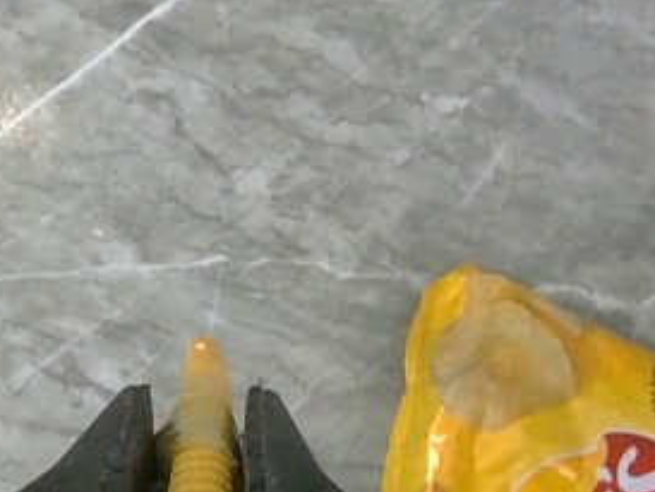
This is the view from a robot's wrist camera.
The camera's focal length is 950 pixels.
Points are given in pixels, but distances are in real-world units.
The vector from the spot at pixel [435, 10] to the spot at pixel [15, 224] has a length of 17.1 centimetres.
From the lens, the spot at pixel [365, 327] is about 34.6 centimetres away.
From where the picture was taken, the spot at pixel [15, 224] is about 32.6 centimetres away.
The depth of the spot at pixel [217, 111] is 34.0 centimetres.
